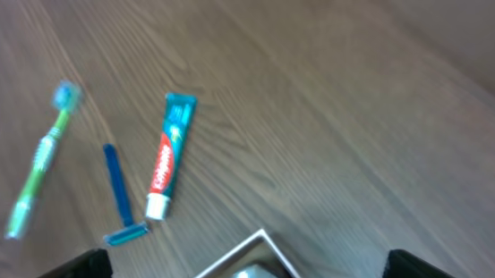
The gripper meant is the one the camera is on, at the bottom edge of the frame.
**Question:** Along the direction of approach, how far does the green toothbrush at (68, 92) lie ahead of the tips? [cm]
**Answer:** Approximately 29cm.

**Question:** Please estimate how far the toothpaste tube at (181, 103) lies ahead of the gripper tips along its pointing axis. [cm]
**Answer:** Approximately 26cm.

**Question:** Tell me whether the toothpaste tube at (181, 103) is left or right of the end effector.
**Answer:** Left.

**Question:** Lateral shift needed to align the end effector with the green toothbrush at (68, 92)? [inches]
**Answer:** Left: 9in.

